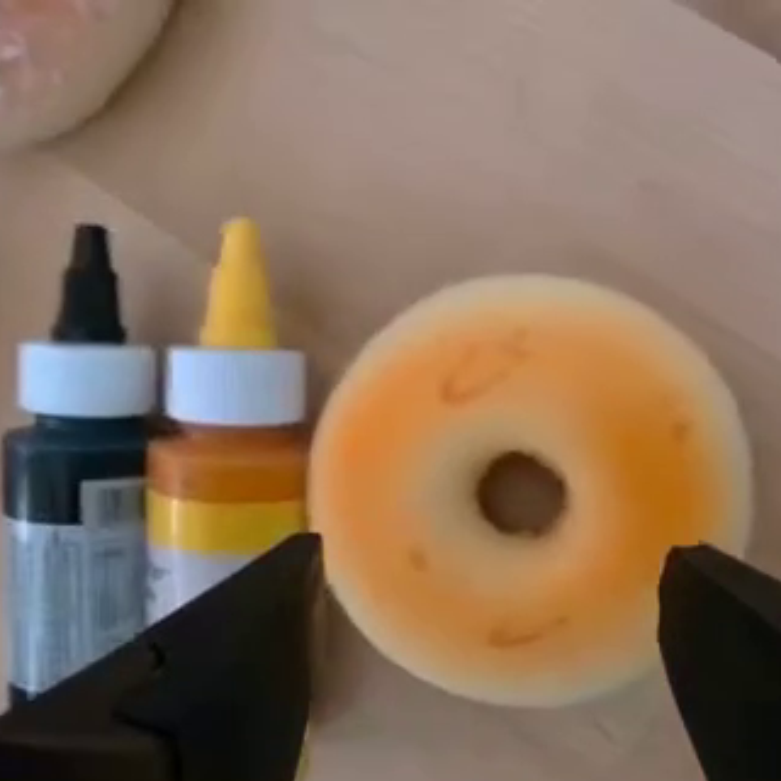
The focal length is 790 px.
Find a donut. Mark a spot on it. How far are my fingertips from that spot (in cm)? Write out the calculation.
Where the fingertips would meet: pixel (499, 566), depth ≈ 10.9 cm
Donut: pixel (526, 373), depth ≈ 13.9 cm
Ahead = object depth − fingertip depth = 13.9 − 10.9 = 3.0 cm
Right of the fingertips ≈ 0.8 cm
Down from the fingertips ≈ -2.9 cm
Straight-line distance = √(ahead² + right² + down²) = √(3.0² + 0.8² + (-2.9)²) = 4.2 cm
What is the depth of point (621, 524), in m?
0.14
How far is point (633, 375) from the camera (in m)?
0.14
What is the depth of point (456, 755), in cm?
17.9
